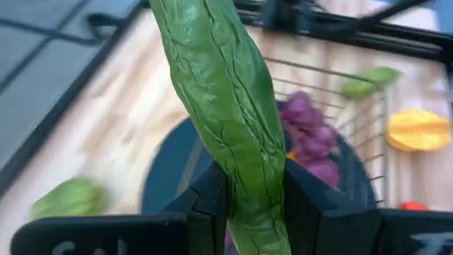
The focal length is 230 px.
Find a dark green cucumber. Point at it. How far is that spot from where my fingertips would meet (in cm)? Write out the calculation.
Where the fingertips would meet: at (249, 169), depth ~ 11.0 cm
Dark green cucumber: at (223, 106), depth ~ 8.2 cm
Forward = object depth - fingertip depth = 8.2 - 11.0 = -2.8 cm
Right of the fingertips ~ -1.2 cm
Down from the fingertips ~ -2.7 cm
Distance = sqrt(forward**2 + right**2 + down**2) = sqrt((-2.8)**2 + (-1.2)**2 + (-2.7)**2) = 4.1 cm
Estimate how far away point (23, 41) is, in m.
1.793
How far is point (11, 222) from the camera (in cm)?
36.0
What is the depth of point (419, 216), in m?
0.035
